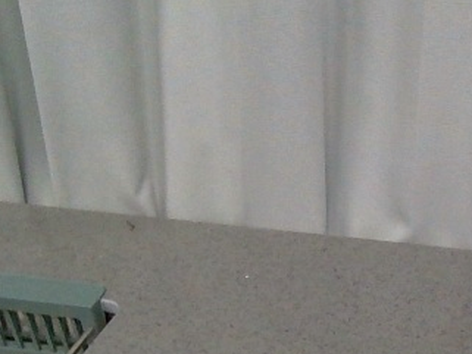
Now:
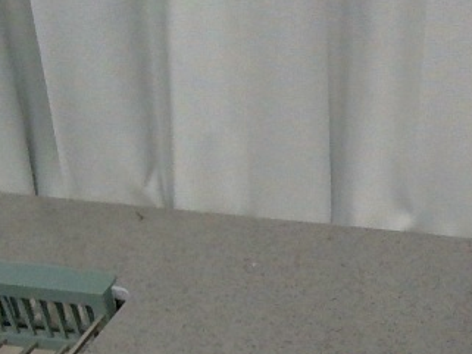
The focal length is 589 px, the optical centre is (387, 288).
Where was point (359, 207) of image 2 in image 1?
[354, 217]
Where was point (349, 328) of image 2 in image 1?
[343, 343]
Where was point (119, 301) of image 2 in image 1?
[109, 314]
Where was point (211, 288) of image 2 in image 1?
[202, 301]
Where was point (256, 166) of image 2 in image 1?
[250, 175]
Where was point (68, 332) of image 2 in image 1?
[56, 345]
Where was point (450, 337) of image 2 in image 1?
[447, 352]
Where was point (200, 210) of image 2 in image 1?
[193, 219]
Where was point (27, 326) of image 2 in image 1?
[14, 339]
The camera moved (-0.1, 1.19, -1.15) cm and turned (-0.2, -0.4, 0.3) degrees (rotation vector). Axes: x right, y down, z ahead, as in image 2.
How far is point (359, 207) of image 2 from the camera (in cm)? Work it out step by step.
Match in image 1: (354, 217)
Lens distortion: small
With the camera's turn undone = (354, 217) rotated by (0.2, 0.4, -0.3) degrees = (358, 215)
Disparity in y = 215 - 207 = 8 px, too small to triangulate
Depth by eye: about 73.7 cm
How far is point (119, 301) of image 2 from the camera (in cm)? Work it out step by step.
Match in image 1: (109, 314)
Lens distortion: small
With the camera's turn undone = (109, 314) rotated by (0.2, 0.4, -0.3) degrees = (114, 313)
Disparity in y = 313 - 301 = 12 px
Pixels from centre = 313 - 288 = 25 px
Depth = (focal length * move down - pixels from centre * move ahead) / disparity = (589 * 1.19 - 25 * (-1.15)) / 12 = (700.91 - (-28.75)) / 12 = 729.66 / 12 = 60.8 cm
